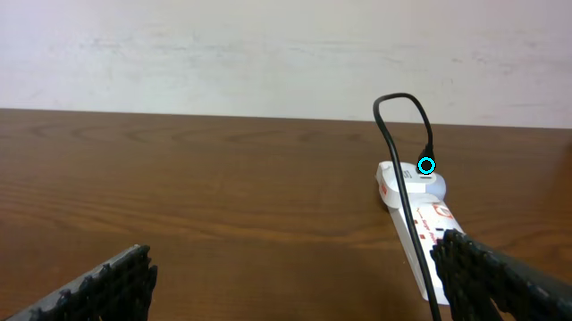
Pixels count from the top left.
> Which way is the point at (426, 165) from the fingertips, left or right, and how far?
6.5 inches right.
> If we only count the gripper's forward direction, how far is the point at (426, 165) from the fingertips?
9.1 inches.
